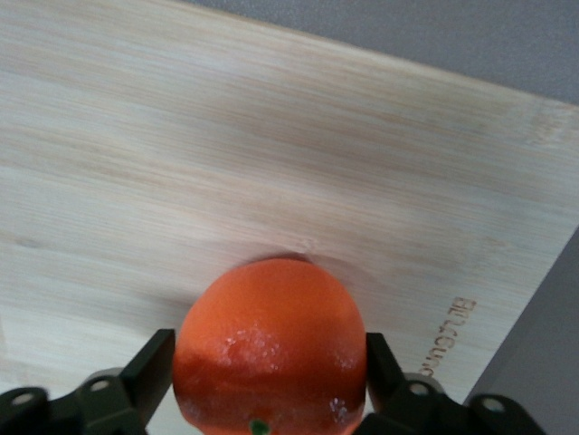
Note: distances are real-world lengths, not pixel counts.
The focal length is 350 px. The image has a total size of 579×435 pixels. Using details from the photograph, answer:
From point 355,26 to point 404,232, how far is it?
0.080m

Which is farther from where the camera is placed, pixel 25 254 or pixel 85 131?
pixel 25 254

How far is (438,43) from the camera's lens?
0.126m

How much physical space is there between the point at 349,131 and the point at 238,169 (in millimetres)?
45

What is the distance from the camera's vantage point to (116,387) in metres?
0.106

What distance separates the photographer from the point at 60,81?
127mm

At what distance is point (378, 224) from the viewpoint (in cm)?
14.3

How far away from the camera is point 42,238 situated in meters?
0.155

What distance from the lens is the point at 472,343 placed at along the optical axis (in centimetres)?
16.6

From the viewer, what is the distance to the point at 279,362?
112 millimetres

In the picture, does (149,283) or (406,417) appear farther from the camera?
(149,283)

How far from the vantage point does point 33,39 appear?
0.122 m

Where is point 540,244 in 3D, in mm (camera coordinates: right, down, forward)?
(102, 9, 143)

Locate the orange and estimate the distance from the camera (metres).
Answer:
[272,348], 0.113 metres

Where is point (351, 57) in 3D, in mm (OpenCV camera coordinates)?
(20, -56, 119)

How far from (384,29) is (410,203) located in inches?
2.55

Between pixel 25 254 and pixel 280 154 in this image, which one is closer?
pixel 280 154
